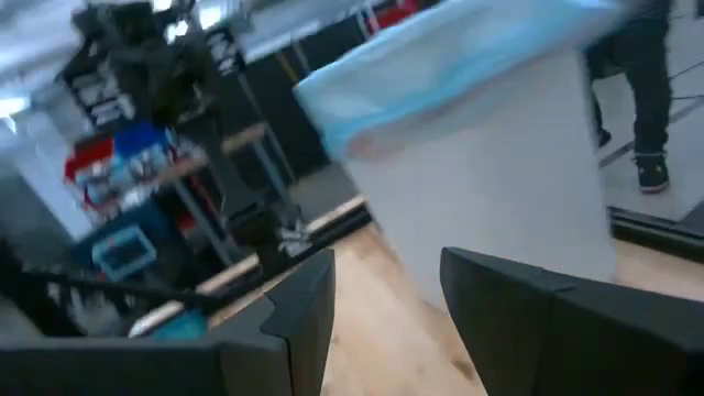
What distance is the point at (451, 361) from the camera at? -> 13.4 in or so.
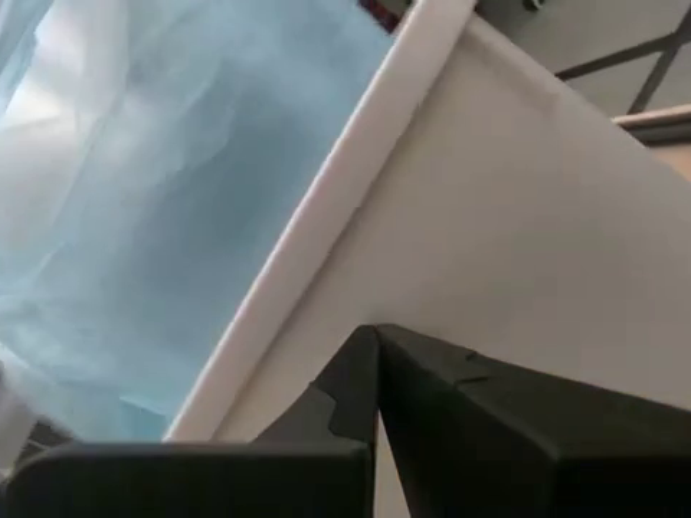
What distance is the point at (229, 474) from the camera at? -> 1.4 in or so.
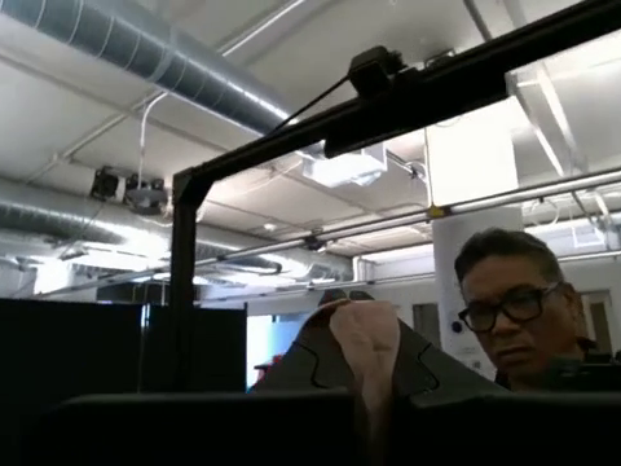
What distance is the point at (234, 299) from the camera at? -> 222.7 in or so.
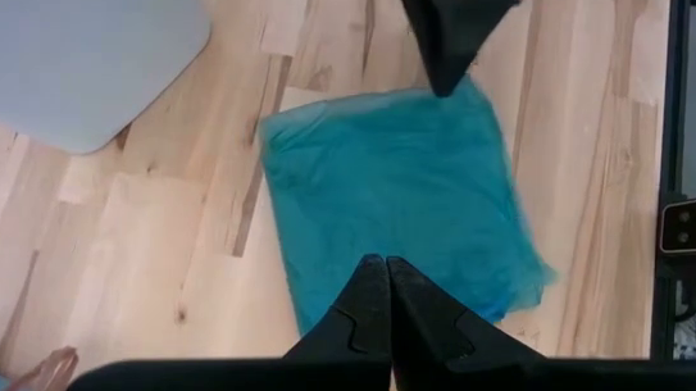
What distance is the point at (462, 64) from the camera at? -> 11.9 in or so.
